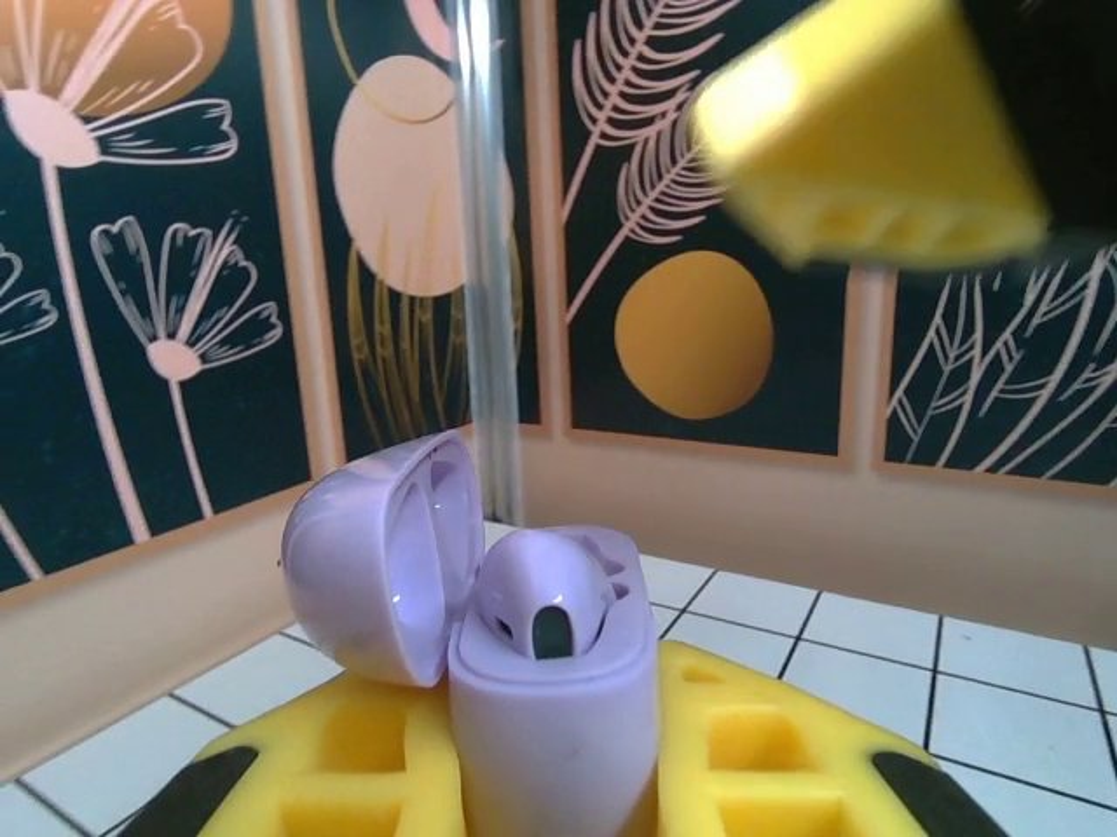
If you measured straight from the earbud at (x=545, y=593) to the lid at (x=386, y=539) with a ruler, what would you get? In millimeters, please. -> Around 16 mm
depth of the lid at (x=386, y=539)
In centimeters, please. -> Around 6.5 cm
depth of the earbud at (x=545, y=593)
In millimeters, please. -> Around 63 mm
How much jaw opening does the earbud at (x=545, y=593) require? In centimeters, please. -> Around 1.3 cm
